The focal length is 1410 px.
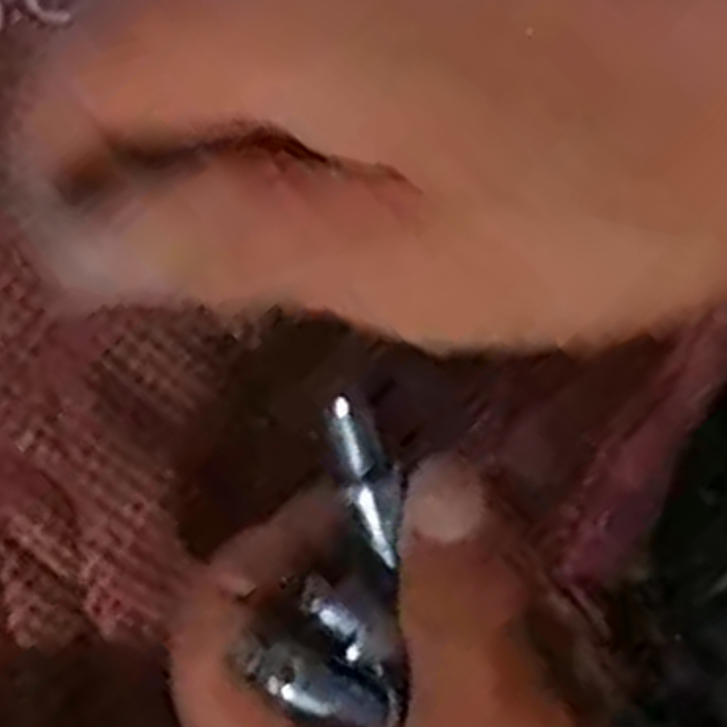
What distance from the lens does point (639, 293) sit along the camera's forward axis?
0.199m

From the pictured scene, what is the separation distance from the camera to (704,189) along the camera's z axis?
0.194 m

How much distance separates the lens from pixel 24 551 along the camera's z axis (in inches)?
10.37

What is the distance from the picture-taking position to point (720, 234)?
196mm

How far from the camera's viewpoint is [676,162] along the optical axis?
19.3 centimetres

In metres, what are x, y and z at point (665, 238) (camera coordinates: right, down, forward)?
(0.041, -0.017, 0.196)

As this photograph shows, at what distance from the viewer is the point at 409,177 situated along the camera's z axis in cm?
19.2

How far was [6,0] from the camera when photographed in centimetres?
28.1

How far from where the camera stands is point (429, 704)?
237mm

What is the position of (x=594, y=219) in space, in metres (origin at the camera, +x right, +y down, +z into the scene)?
(0.031, -0.020, 0.194)

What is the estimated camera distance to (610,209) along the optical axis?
19.4cm
